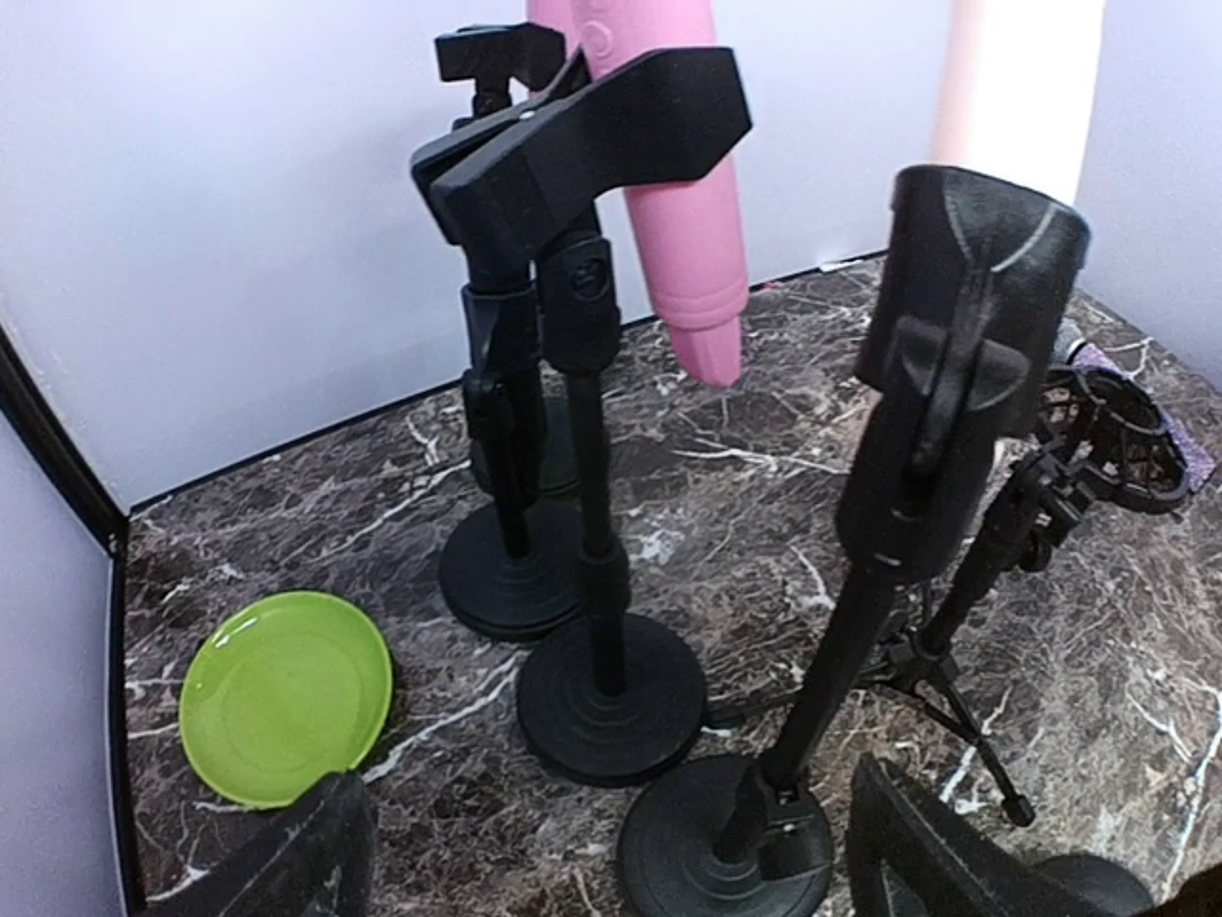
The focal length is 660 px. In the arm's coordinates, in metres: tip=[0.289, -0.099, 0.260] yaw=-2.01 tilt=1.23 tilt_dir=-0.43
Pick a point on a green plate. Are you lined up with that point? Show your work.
Green plate: pixel (291, 686)
Going straight down, the gripper lands: below the picture
Error right in the picture ≈ -0.207 m
Error up in the picture ≈ 0.139 m
Picture right, in the arm's axes = (cos(yaw), sin(yaw)) = (cos(-2.01), sin(-2.01)) = (-0.425, -0.905)
Picture up, in the arm's axes = (-sin(yaw), cos(yaw)) = (0.905, -0.425)
Move = error right · picture right + error up · picture up = -0.207 · (-0.425, -0.905) + 0.139 · (0.905, -0.425) = (0.214, 0.128) m
Goal = tip + move = (0.289, -0.099) + (0.214, 0.128) = (0.503, 0.029) m
Distance to move = √(0.214² + 0.128²) = 0.249 m
Lined up (within 0.02 m)? 0.249 ≥ 0.02, so no
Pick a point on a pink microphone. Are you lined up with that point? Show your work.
Pink microphone: pixel (684, 224)
Going straight down, the gripper lands: below the picture
Error right in the picture ≈ 0.024 m
Error up in the picture ≈ 0.134 m
Picture right, in the arm's axes = (cos(yaw), sin(yaw)) = (cos(-2.01), sin(-2.01)) = (-0.425, -0.905)
Picture up, in the arm's axes = (-sin(yaw), cos(yaw)) = (0.905, -0.425)
Move = error right · picture right + error up · picture up = 0.024 · (-0.425, -0.905) + 0.134 · (0.905, -0.425) = (0.111, -0.079) m
Goal = tip + move = (0.289, -0.099) + (0.111, -0.079) = (0.400, -0.178) m
Distance to move = √(0.111² + (-0.079)²) = 0.136 m
Lined up (within 0.02 m)? 0.136 ≥ 0.02, so no
